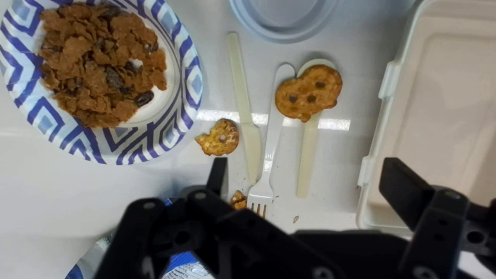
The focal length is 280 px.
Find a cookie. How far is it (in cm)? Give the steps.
Pixel: (307, 94)
Edge pixels: (279, 110), (340, 76)
Apparent size = sqrt((340 - 279)^2 + (110 - 76)^2) = 70 px
Real size: about 6.1 cm
Distance = focal length * real size / apparent size = 280 * 6.1 / 70 = 24.4 cm
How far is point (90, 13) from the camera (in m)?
0.219
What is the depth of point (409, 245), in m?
0.079
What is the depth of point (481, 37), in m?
0.244
